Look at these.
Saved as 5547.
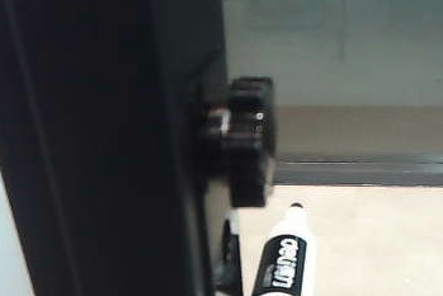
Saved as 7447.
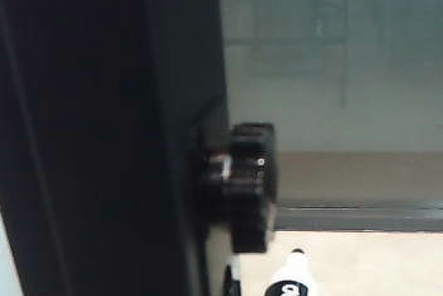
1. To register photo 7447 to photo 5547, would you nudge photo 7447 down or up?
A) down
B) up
B)
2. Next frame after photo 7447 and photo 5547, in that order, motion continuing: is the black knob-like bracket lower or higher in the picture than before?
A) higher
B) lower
A)
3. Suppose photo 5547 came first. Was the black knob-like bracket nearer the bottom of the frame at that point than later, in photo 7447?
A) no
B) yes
A)
